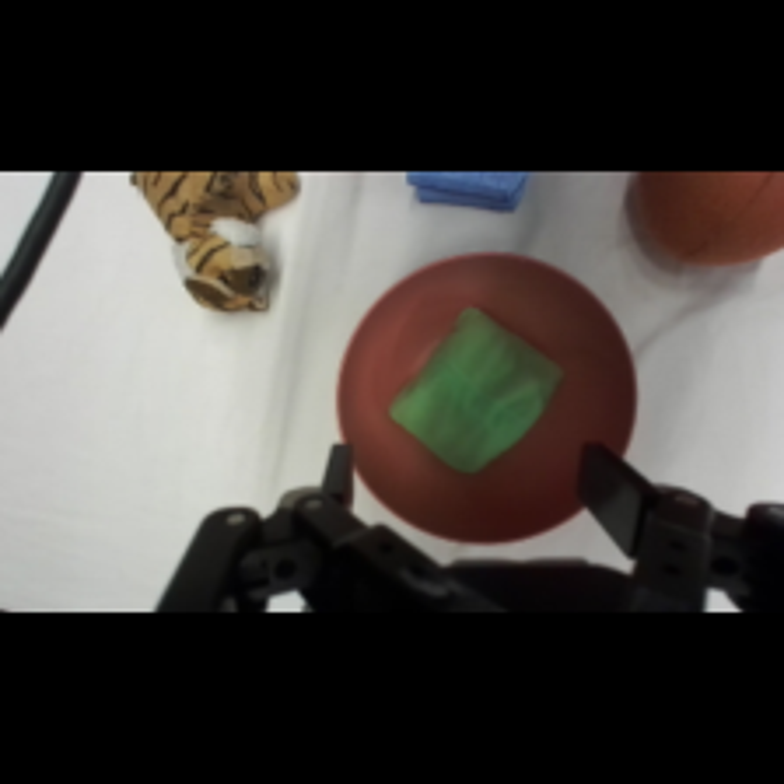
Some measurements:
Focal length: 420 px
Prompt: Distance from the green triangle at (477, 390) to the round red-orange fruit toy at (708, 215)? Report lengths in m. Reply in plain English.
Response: Straight-line distance, the round red-orange fruit toy at (708, 215) to the green triangle at (477, 390): 0.161 metres.

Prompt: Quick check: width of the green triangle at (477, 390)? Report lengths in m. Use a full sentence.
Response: From the image, the width of the green triangle at (477, 390) is estimated at 0.083 metres.

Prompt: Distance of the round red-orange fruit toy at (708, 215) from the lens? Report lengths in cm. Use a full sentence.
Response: The depth of the round red-orange fruit toy at (708, 215) is 23.0 centimetres.

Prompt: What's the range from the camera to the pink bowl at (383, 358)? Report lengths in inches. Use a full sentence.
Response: The distance between the lens and the pink bowl at (383, 358) is 11.5 inches.

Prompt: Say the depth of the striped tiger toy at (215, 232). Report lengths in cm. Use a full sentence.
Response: Looking through the camera, the striped tiger toy at (215, 232) is about 27.1 centimetres away.

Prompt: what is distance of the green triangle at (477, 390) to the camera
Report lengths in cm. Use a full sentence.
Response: From where the picture was taken, the green triangle at (477, 390) is about 29.4 centimetres away.

